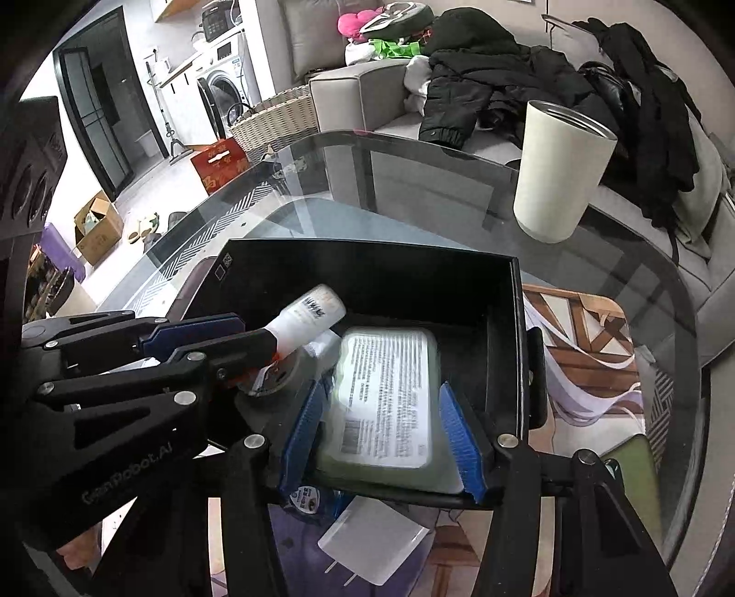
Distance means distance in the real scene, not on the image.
* **the spot at (258, 250) → the spot at (239, 371) length:** 9.0 cm.
* **distant one of the spot at (334, 423), the spot at (236, 135):** The spot at (236, 135).
* **lens-to-spot at (258, 250) distance:** 16.3 cm.
* **depth of the spot at (402, 273):** 16.0 cm.
* **est. distance the spot at (236, 135) to the spot at (305, 430):** 120.1 cm.
* **distance camera to the spot at (305, 430):** 9.1 cm.
